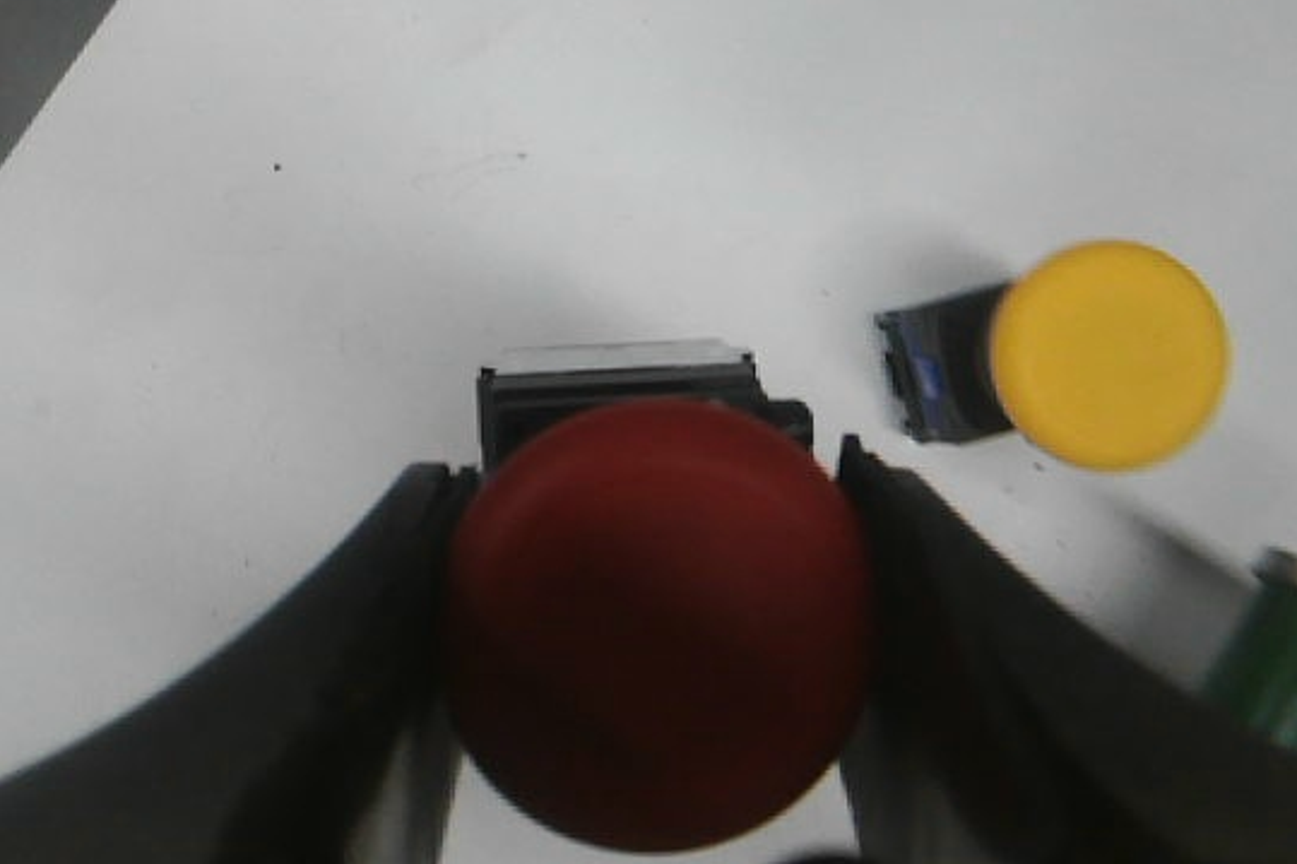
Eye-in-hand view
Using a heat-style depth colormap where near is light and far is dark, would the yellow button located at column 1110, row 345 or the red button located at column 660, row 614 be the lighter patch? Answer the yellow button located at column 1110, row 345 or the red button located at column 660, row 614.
the red button
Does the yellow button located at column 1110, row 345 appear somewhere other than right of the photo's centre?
no
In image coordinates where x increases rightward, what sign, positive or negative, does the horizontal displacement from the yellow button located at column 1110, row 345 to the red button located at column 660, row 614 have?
negative
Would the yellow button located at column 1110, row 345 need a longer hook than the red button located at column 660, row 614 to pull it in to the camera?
yes
